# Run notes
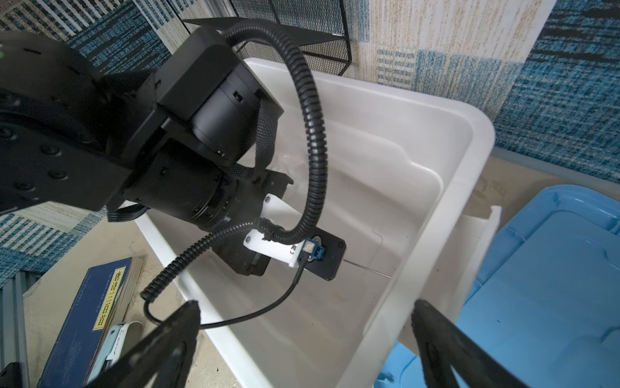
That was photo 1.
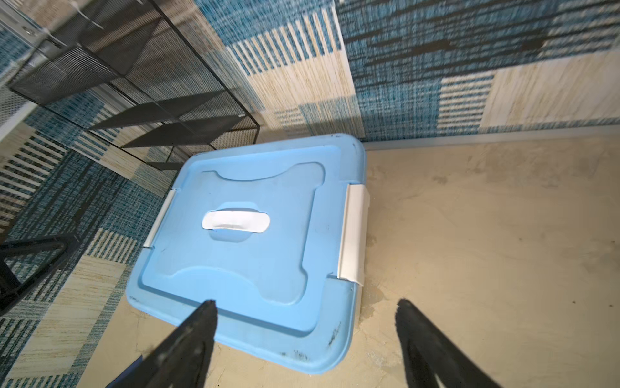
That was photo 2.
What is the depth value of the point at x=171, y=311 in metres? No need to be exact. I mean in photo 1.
0.35
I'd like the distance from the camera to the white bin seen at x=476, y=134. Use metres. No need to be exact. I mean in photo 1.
0.16
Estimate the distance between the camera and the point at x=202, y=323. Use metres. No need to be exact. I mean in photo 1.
0.15
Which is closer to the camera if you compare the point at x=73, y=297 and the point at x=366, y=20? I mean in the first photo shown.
point at x=366, y=20
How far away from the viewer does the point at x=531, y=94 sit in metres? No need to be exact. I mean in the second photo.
0.34
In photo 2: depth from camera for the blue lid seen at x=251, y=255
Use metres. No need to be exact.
0.25
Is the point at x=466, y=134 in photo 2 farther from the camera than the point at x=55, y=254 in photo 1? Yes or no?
No.
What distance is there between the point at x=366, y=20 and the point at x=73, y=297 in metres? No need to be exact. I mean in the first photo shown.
0.71
